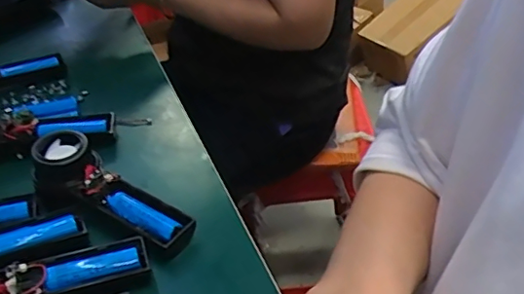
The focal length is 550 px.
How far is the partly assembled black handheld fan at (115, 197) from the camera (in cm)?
45.7
